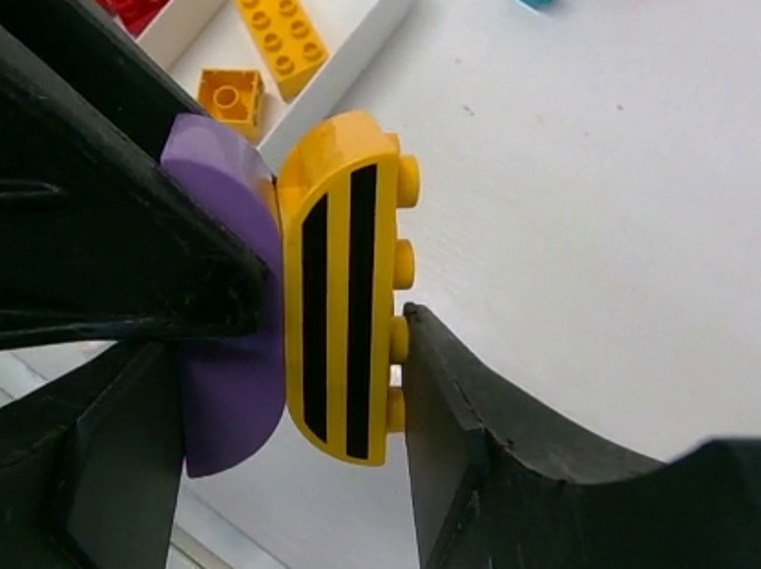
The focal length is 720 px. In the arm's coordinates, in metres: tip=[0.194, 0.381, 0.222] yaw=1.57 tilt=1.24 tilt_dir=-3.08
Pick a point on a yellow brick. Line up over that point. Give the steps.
Yellow brick: pixel (291, 44)
Spot straight below the gripper: (296, 322)
Error right in the picture ≈ -0.043 m
Error up in the picture ≈ 0.194 m
Picture right, in the arm's axes = (cos(yaw), sin(yaw)) = (cos(1.57), sin(1.57)) = (0.001, 1.000)
Picture up, in the arm's axes = (-sin(yaw), cos(yaw)) = (-1.000, 0.001)
Move = error right · picture right + error up · picture up = -0.043 · (0.001, 1.000) + 0.194 · (-1.000, 0.001) = (-0.194, -0.043) m
Target = tip + move = (0.194, 0.381) + (-0.194, -0.043) = (0.000, 0.338) m
Distance to move = √((-0.194)² + (-0.043)²) = 0.199 m
Lined up already (within 0.02 m)? 0.199 ≥ 0.02, so no
